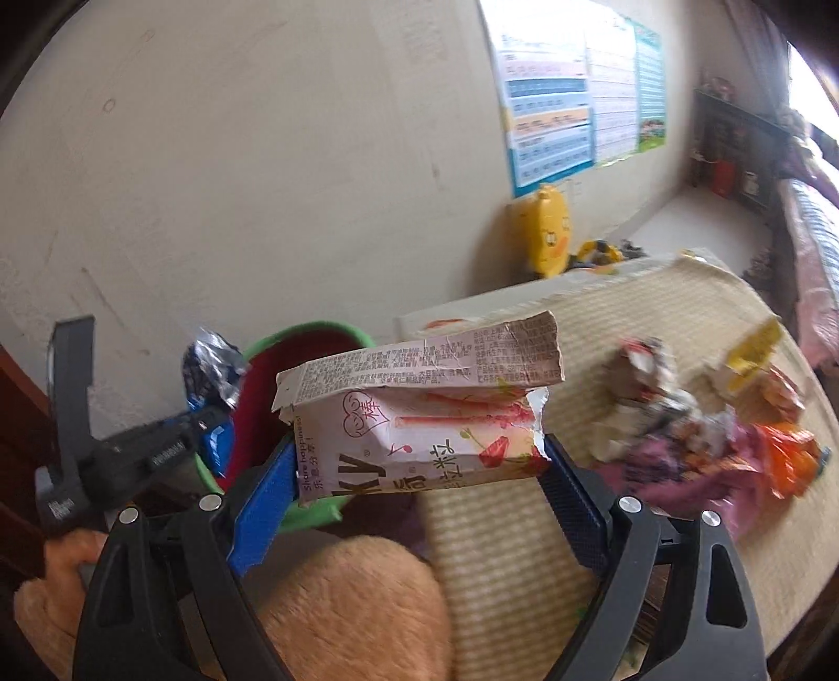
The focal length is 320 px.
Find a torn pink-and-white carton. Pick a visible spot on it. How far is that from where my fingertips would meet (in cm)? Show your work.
Where the fingertips would meet: at (422, 442), depth ≈ 12.9 cm
Torn pink-and-white carton: at (447, 410), depth ≈ 9.8 cm
Ahead = object depth − fingertip depth = 9.8 − 12.9 = -3.1 cm
Right of the fingertips ≈ 0.7 cm
Down from the fingertips ≈ -1.9 cm
Total distance = √(ahead² + right² + down²) = √((-3.1)² + 0.7² + (-1.9)²) = 3.7 cm
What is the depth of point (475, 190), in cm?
59.7
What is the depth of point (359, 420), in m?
0.095
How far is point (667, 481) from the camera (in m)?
0.170
